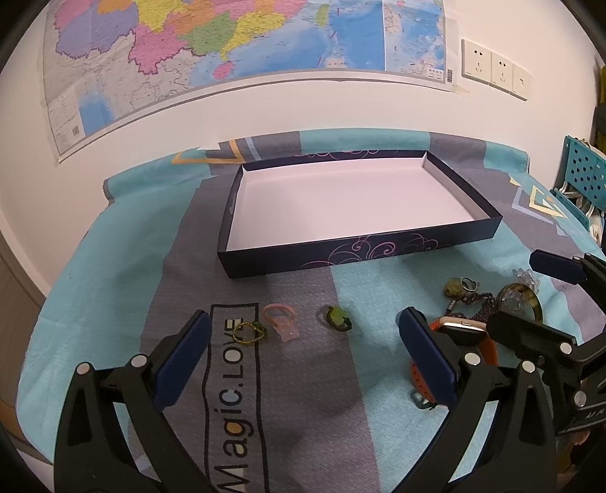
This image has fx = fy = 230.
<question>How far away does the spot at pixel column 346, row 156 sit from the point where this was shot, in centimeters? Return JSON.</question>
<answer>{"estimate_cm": 32.3}</answer>
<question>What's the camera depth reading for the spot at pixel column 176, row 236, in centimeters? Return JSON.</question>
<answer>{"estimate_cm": 24.7}</answer>
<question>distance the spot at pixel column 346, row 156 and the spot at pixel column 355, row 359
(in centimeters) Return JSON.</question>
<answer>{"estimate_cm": 27.8}</answer>
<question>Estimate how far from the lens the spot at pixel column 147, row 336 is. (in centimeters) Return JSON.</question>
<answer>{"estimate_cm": 15.2}</answer>
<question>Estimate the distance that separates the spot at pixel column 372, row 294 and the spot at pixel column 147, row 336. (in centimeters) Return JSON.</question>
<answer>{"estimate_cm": 19.2}</answer>
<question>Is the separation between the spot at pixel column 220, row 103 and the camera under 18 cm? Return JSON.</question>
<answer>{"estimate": false}</answer>
